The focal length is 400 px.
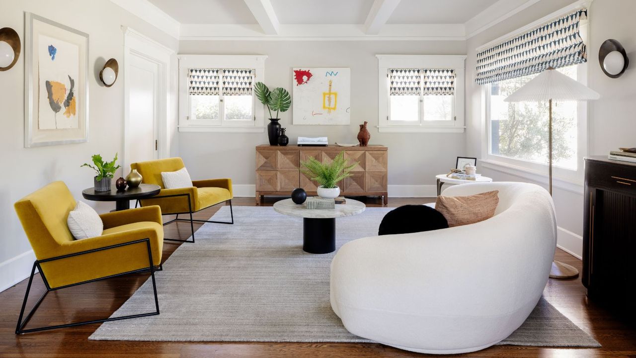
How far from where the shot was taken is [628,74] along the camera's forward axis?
306 centimetres

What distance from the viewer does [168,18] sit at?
5859 mm

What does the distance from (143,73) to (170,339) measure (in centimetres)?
429

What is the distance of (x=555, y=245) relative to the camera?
7.47 feet

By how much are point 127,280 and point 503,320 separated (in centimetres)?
251

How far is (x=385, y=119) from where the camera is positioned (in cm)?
647

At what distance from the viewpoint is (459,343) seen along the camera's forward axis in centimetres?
190

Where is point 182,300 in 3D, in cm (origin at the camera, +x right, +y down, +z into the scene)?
(-86, 77, 257)

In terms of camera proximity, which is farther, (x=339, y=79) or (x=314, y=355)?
(x=339, y=79)

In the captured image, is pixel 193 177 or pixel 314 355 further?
pixel 193 177

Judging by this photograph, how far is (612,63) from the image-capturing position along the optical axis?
3088 millimetres

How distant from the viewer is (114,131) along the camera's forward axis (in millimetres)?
4492

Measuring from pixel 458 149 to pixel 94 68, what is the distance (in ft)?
16.9

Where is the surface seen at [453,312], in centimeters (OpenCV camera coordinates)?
(61, 60, 182)

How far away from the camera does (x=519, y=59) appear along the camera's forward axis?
4621 millimetres

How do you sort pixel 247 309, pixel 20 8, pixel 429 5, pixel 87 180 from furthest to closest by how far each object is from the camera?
pixel 429 5
pixel 87 180
pixel 20 8
pixel 247 309

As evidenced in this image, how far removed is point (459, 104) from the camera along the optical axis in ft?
21.0

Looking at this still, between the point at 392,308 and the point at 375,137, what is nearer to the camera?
the point at 392,308

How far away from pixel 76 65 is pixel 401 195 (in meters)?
4.79

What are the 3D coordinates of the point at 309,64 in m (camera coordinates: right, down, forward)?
(-0.14, -1.82, 6.42)

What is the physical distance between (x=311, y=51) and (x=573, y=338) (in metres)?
5.35

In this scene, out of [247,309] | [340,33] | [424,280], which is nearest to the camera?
[424,280]

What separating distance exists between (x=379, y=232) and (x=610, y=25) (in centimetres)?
266
